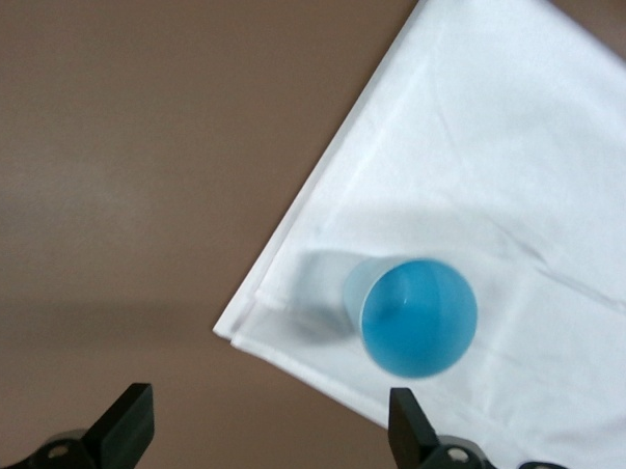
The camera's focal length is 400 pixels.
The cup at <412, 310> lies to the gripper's right.
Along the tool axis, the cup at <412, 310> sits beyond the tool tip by 0.156m.
